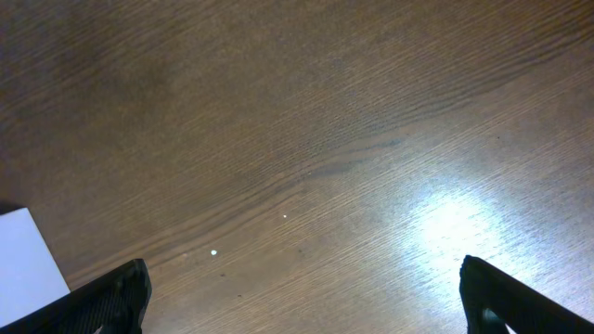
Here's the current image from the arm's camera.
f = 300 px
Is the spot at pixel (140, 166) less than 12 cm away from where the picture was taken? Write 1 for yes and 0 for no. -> 0
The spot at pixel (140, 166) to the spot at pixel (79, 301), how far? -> 21.6 cm
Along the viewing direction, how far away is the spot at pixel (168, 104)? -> 25.6 cm
